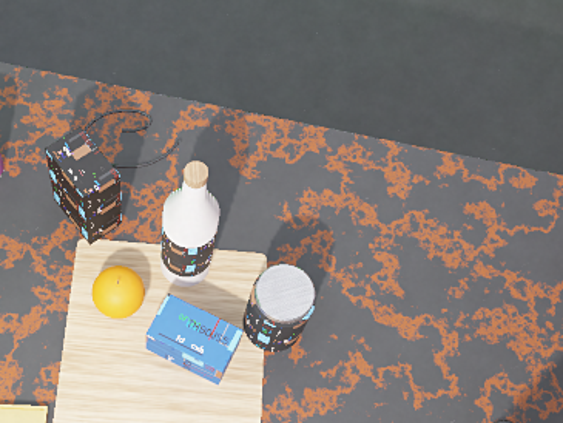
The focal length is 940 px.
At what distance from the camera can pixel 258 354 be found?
137.5cm

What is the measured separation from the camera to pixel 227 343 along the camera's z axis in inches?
51.13

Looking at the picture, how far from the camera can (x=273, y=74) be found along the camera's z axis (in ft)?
8.588

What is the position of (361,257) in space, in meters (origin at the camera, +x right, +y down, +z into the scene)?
(0.124, 0.071, 1.467)

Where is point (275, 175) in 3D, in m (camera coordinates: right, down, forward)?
(-0.010, -0.058, 1.507)

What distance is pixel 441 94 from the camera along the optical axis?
2.664m

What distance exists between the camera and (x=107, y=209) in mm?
1347

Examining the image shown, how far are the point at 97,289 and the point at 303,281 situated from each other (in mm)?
292

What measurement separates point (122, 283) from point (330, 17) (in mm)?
1600

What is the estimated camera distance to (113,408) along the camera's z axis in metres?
1.312

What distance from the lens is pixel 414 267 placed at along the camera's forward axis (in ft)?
4.828

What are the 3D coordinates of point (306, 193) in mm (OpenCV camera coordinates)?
(39, -28, 1501)

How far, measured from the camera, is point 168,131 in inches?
59.61

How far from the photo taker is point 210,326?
4.283ft
